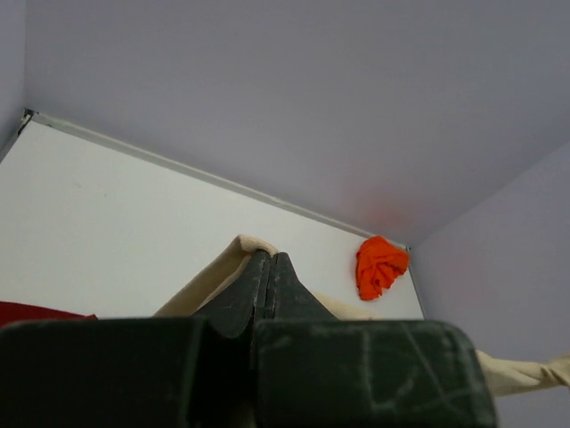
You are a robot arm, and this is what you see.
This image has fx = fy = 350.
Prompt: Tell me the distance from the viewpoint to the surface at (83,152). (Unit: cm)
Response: 74.8 centimeters.

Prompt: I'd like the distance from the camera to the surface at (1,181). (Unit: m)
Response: 0.621 meters.

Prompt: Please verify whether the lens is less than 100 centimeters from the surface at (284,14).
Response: Yes.

